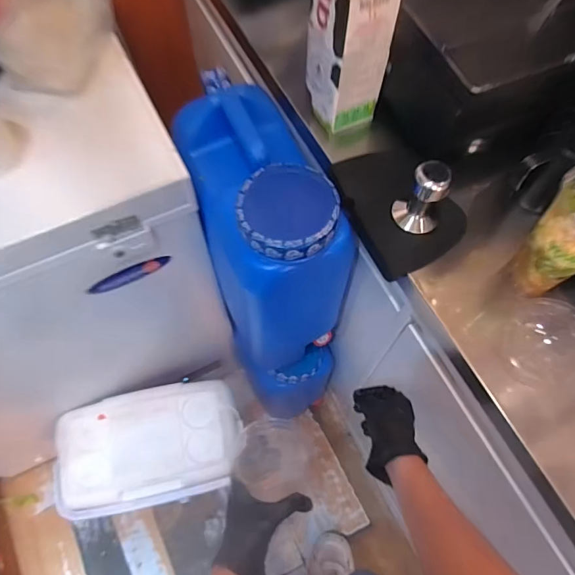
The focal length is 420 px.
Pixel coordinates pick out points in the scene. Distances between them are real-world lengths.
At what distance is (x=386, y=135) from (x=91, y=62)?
0.402 m

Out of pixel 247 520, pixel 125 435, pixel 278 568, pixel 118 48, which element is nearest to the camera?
pixel 247 520

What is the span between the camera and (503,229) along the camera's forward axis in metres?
0.577

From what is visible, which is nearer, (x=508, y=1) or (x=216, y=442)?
(x=508, y=1)

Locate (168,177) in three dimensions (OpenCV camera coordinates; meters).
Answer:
(-0.142, -0.126, 0.518)

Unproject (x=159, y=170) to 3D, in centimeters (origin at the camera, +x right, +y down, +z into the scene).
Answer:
(-15.3, -13.5, 52.0)

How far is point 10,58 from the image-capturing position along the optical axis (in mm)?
543

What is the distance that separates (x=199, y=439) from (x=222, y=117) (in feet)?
2.028

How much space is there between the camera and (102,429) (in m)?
0.858

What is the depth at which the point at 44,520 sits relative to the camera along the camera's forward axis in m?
1.028

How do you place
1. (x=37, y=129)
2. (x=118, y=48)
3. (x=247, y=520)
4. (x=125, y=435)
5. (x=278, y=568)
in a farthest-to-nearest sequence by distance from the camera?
(x=278, y=568), (x=125, y=435), (x=118, y=48), (x=37, y=129), (x=247, y=520)

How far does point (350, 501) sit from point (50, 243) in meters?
0.942

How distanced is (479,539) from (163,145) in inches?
21.75

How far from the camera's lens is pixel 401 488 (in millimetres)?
454

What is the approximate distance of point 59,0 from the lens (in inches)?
22.57

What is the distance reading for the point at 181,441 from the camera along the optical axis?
2.801ft

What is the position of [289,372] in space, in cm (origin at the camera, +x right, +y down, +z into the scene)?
(0.3, 17.1, 80.6)

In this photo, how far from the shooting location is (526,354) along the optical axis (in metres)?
0.450

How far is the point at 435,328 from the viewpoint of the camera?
0.486 m

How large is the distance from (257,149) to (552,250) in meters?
0.342

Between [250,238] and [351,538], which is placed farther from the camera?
[351,538]

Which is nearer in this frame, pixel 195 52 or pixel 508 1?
pixel 508 1

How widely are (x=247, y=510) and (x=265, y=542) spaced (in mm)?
41
